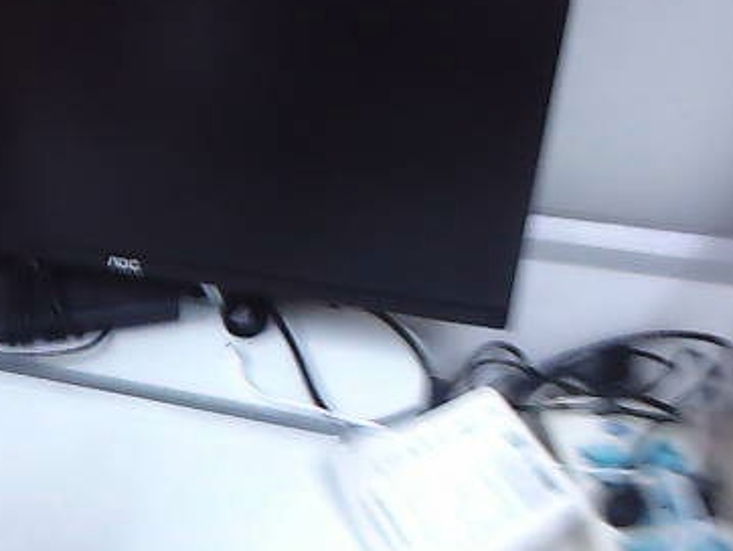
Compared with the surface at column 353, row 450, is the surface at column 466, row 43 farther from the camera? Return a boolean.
false
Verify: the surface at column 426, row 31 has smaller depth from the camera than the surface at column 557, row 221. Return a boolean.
true
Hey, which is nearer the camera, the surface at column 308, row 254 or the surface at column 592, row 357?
the surface at column 308, row 254
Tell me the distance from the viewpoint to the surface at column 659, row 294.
about 27.8 inches
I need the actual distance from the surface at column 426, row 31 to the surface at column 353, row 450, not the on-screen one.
about 11.3 inches
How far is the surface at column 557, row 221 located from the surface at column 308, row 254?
about 8.8 inches
